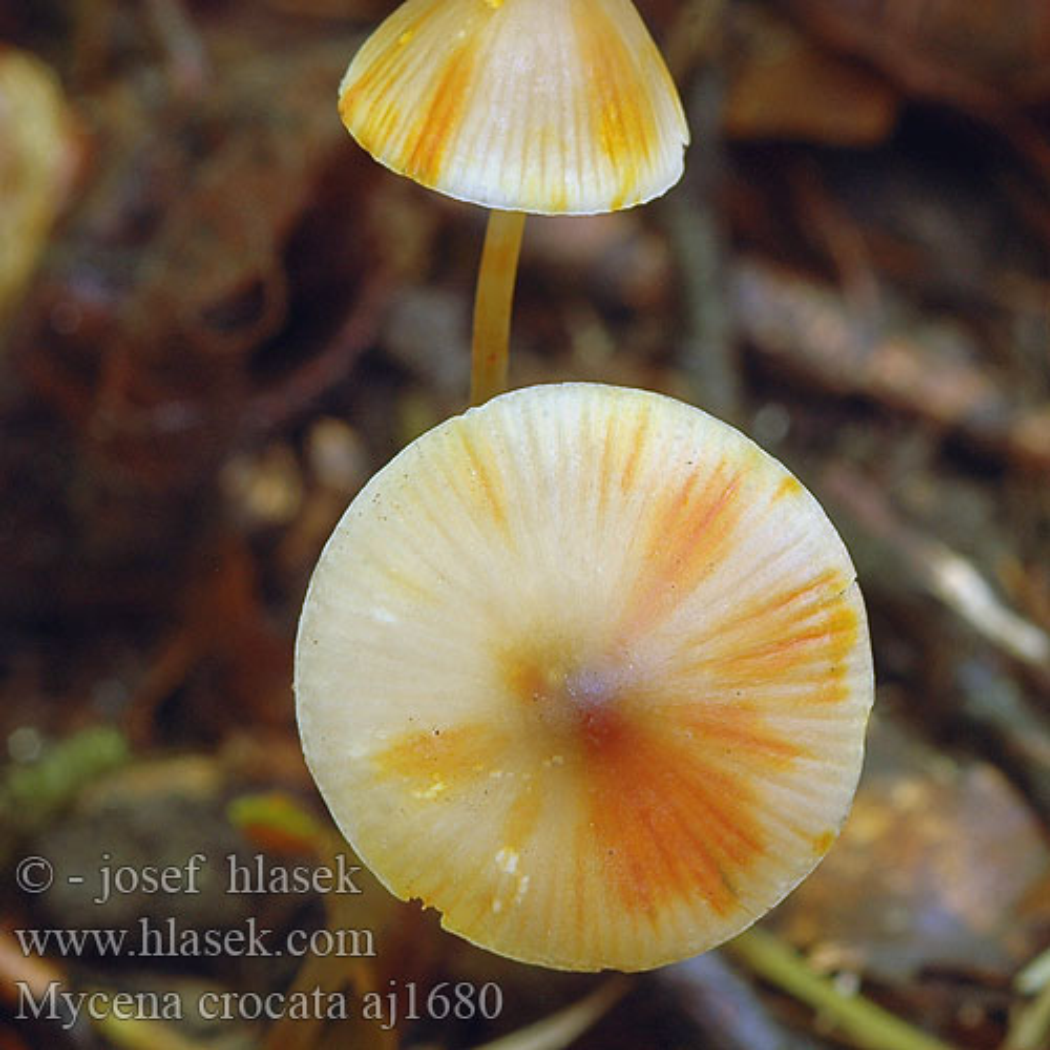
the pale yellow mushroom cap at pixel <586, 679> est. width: 0.02 meters
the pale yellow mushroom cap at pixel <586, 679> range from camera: 0.07 meters
